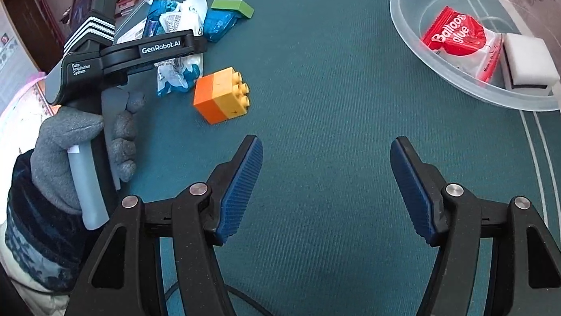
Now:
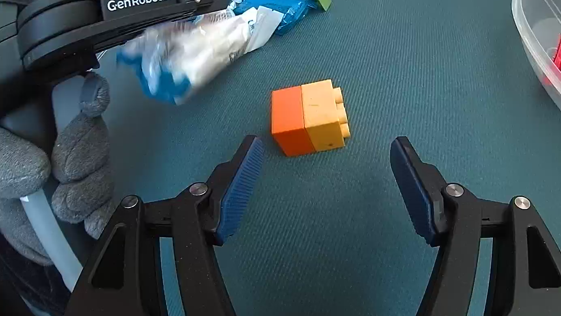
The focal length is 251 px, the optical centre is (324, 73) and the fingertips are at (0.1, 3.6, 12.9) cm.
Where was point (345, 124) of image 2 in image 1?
[242, 96]
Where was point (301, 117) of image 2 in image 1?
[211, 93]
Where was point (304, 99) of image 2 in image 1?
[213, 82]
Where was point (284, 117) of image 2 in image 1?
[201, 94]
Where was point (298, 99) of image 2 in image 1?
[210, 82]
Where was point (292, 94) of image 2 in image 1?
[208, 79]
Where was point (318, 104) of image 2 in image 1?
[220, 83]
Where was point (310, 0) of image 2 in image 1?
[235, 12]
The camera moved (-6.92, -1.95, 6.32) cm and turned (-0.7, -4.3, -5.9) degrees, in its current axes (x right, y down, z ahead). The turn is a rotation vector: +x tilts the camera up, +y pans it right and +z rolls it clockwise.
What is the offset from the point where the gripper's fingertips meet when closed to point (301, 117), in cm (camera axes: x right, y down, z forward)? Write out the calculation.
Same point in image 1: (211, 93)
Lens distortion: too large to triangulate
Depth ≈ 13.9 cm
Right of the camera = (x − centre x) × depth ÷ focal length = (301 − 324) × 13.9 ÷ 251 = -1.3 cm
Down from the camera = (y − centre y) × depth ÷ focal length = (117 − 73) × 13.9 ÷ 251 = 2.4 cm
From the fingertips = (right, down, depth) − fingertips = (-1.3, 2.4, 13.9) − (0.1, 3.6, 12.9) = (-1.4, -1.2, 1.0) cm
Between the fingers? maybe
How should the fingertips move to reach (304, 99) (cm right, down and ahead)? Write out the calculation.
Same point in image 1: (213, 82)
Lens distortion: too large to triangulate
Depth ≈ 14.6 cm
Right of the camera = (x − centre x) × depth ÷ focal length = (304 − 324) × 14.6 ÷ 251 = -1.2 cm
Down from the camera = (y − centre y) × depth ÷ focal length = (99 − 73) × 14.6 ÷ 251 = 1.5 cm
From the fingertips = (right, down, depth) − fingertips = (-1.2, 1.5, 14.6) − (0.1, 3.6, 12.9) = (-1.3, -2.1, 1.7) cm
Between the fingers? no
